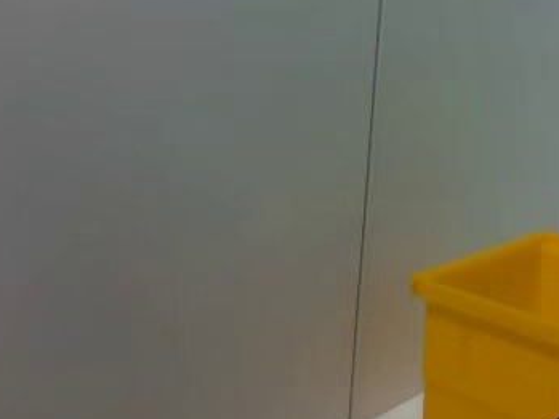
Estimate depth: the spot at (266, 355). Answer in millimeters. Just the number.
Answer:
524
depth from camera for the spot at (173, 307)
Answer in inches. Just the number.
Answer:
18.2
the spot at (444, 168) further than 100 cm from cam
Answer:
No
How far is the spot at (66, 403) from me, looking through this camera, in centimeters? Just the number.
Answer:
43.0
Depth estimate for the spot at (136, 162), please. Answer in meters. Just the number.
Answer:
0.424
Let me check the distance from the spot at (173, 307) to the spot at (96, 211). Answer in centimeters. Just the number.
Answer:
7.1
